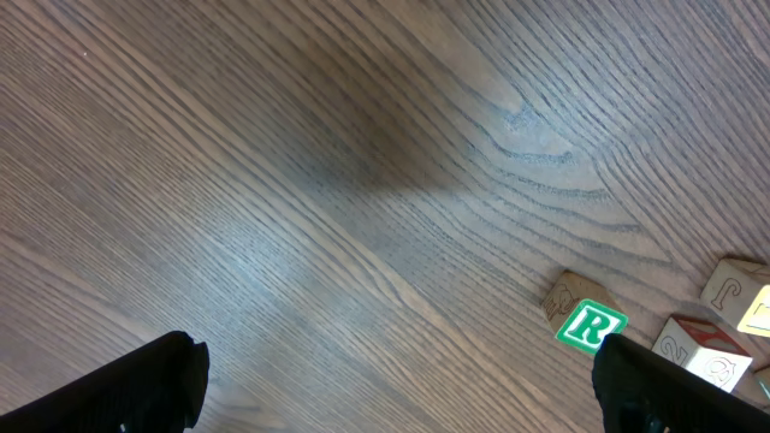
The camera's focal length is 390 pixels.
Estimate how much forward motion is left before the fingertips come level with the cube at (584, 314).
About 98 mm.
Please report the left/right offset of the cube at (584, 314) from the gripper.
Right 109 mm.
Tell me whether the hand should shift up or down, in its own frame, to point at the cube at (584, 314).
Down.
